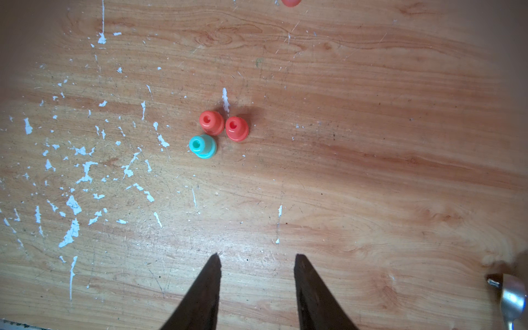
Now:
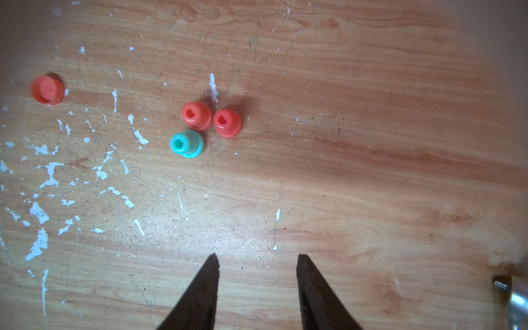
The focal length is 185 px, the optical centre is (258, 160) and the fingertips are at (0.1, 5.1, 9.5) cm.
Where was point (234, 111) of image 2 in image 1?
[242, 119]
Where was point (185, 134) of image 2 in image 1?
[202, 137]
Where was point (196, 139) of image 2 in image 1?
[210, 142]
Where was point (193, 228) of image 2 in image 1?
[205, 221]
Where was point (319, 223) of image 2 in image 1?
[318, 219]
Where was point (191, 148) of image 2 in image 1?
[205, 149]
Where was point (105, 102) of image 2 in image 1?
[135, 111]
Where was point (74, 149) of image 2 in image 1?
[107, 151]
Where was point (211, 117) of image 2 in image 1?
[223, 123]
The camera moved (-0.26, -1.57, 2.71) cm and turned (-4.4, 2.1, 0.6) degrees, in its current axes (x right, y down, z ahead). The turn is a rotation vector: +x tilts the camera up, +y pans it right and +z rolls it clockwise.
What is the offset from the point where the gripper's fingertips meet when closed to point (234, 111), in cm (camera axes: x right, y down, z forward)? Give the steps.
Same point in image 1: (242, 119)
Lens distortion: small
Without the rotation = (242, 119) rotated by (4.4, -2.1, -0.6) degrees = (234, 104)
Disparity in y = 104 - 111 = -7 px, too small to triangulate
Depth by eye ≈ 17.7 cm
Right of the camera ≈ -2.3 cm
Down from the camera ≈ -4.4 cm
Offset = (right, down, depth) - fingertips = (-2.3, -4.4, 17.7) - (0.1, 5.1, 9.5) = (-2.4, -9.5, 8.2) cm
Between the fingers? no
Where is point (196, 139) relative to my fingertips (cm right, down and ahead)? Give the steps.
Same point in image 1: (210, 142)
Lens distortion: small
Without the rotation = (210, 142) rotated by (4.4, -2.1, -0.6) degrees = (202, 128)
Disparity in y = 128 - 139 = -11 px
Pixels from centre = 128 - 160 = -32 px
Depth = (focal length * move down - pixels from centre * move ahead) / disparity = (185 * (-1.57) - (-32) * 2.71) / (-11) = (-290.45 - (-86.72)) / (-11) = -203.73 / (-11) = 18.5 cm
Right of the camera = (x - centre x) * depth / focal length = (196 - 258) * 18.5 / 185 = -6.2 cm
Down from the camera = (y - centre y) * depth / focal length = (139 - 160) * 18.5 / 185 = -2.1 cm
Offset = (right, down, depth) - fingertips = (-6.2, -2.1, 18.5) - (0.1, 5.1, 9.5) = (-6.3, -7.2, 9.0) cm
Between the fingers? no
